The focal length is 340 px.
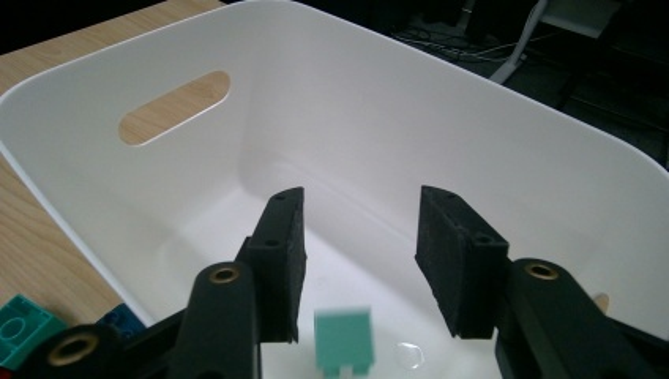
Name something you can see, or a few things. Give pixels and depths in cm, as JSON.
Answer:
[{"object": "white bin", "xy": [505, 158], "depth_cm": 19.7}]

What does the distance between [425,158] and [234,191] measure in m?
0.165

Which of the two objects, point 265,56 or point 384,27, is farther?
point 384,27

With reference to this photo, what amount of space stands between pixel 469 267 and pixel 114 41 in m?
0.546

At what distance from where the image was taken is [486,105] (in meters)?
0.189

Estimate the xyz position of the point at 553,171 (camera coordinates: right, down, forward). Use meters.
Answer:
(0.117, -0.010, 0.182)

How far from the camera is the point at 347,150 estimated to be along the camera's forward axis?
279 millimetres

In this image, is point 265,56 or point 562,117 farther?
point 265,56

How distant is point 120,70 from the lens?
18.4 cm

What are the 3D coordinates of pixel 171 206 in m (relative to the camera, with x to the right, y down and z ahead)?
(-0.123, 0.013, 0.258)

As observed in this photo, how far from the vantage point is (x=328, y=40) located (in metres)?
0.231

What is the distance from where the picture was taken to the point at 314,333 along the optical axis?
0.231 m

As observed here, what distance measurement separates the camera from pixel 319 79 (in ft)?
0.825

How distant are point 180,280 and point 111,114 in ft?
0.408

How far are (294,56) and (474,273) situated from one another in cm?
22.0

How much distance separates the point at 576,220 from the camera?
182 mm

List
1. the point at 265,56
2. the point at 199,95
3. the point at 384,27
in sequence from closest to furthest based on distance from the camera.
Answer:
the point at 265,56
the point at 199,95
the point at 384,27

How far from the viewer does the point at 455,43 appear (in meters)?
1.968
